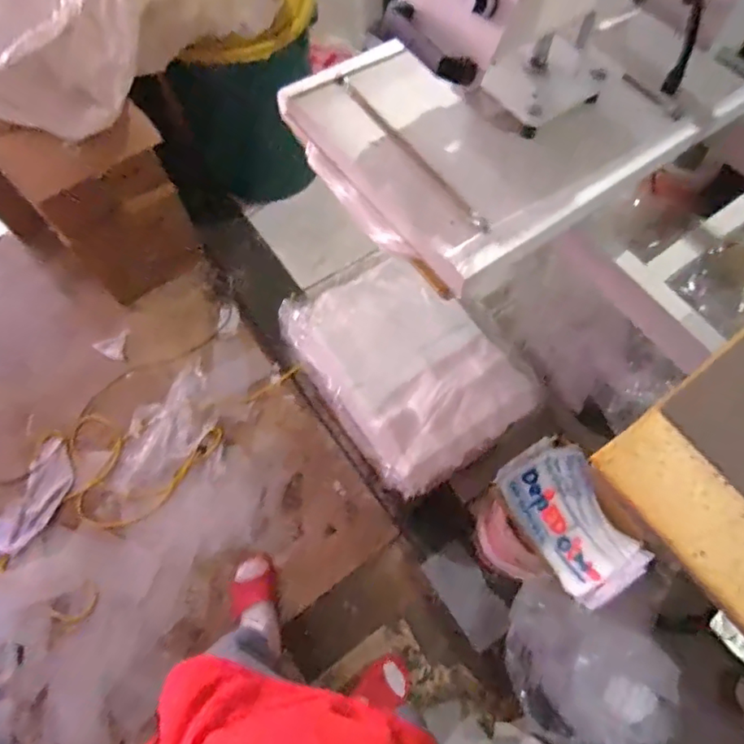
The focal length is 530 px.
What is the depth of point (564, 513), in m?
0.939
